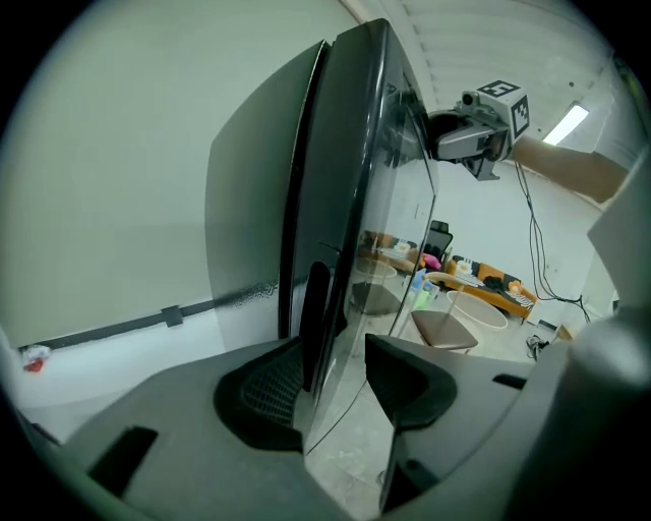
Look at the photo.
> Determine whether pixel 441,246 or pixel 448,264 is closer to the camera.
Pixel 441,246.
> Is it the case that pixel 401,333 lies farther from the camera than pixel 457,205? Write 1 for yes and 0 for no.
0
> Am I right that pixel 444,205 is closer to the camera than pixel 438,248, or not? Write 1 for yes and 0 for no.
0
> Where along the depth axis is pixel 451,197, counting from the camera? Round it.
About 2.5 metres.
